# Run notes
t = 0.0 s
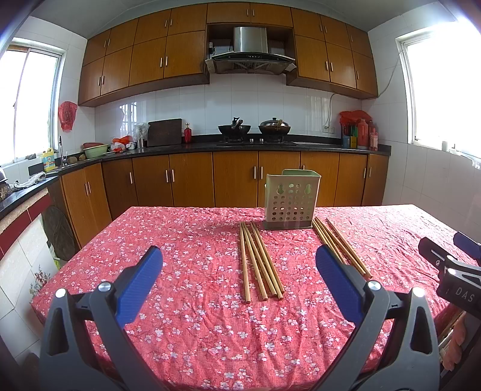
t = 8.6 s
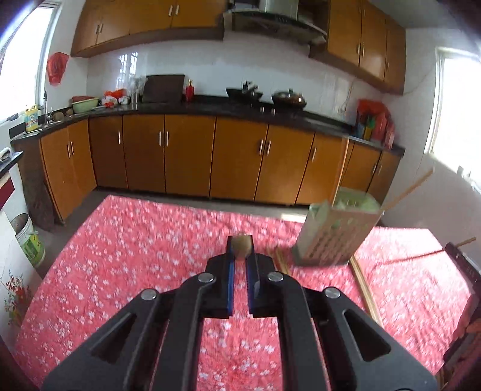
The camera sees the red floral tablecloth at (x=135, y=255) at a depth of 27.9 cm.
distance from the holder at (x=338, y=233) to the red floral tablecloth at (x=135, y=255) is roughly 35.3 cm
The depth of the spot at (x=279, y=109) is 144.0 cm.
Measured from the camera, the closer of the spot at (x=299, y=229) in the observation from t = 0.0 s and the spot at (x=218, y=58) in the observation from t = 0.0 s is the spot at (x=299, y=229) in the observation from t = 0.0 s.
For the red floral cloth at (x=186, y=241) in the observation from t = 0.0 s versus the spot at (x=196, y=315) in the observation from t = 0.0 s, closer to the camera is the spot at (x=196, y=315) in the observation from t = 0.0 s.
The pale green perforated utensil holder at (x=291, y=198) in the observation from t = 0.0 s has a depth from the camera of 43.5 cm.
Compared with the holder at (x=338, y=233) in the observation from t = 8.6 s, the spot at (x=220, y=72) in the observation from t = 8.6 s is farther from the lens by 122.4 cm.
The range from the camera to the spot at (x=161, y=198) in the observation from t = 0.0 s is 159.4 cm.
